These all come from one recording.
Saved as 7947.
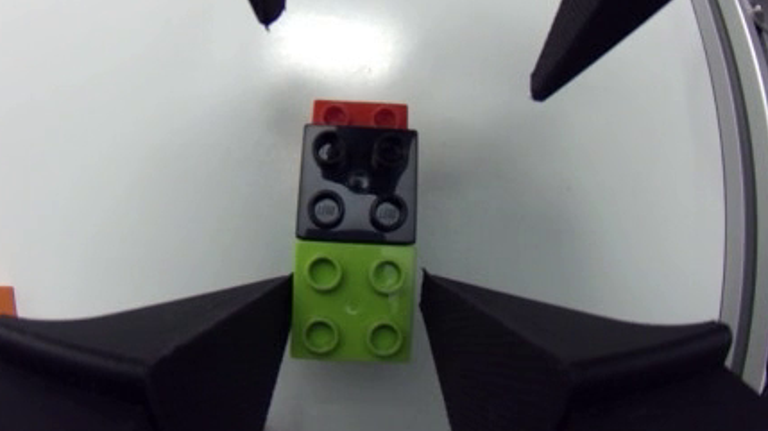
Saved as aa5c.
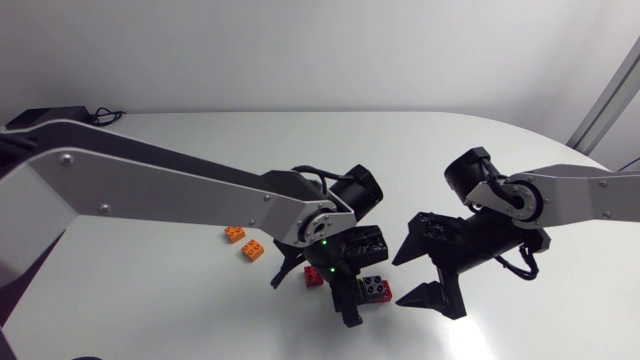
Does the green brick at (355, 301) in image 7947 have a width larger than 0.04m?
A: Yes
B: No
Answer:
B
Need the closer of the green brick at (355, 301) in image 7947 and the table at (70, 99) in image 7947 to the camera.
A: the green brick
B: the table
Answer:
A
